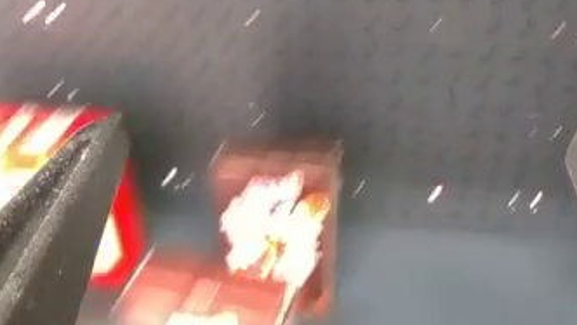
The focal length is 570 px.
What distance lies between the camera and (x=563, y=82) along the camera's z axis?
1.515 ft

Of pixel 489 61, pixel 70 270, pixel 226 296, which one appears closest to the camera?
pixel 70 270

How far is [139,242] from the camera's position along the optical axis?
1.766 feet

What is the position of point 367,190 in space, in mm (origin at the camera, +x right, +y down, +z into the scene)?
(81, 28, 571)

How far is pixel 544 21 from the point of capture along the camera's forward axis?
1.425 feet

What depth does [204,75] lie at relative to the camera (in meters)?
0.52

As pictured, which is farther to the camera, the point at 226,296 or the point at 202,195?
the point at 202,195

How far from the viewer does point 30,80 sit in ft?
1.84

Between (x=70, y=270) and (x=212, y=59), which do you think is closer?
(x=70, y=270)

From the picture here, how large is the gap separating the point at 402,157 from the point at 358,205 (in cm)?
7.4

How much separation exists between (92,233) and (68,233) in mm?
12

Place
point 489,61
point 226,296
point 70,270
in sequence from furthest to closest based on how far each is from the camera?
point 489,61
point 226,296
point 70,270

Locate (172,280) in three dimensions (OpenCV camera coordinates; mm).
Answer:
(-67, 70, 336)

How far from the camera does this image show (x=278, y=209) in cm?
42.7

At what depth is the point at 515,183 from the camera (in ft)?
1.78

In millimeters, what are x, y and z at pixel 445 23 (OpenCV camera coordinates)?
(126, -111, 452)

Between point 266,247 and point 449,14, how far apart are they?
0.765ft

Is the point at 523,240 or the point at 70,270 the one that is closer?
the point at 70,270

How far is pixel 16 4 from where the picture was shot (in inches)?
20.37

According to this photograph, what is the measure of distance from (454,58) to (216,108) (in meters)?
0.22

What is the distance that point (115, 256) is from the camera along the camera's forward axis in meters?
0.50

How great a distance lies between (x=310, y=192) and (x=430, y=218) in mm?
213

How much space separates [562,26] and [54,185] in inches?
17.08
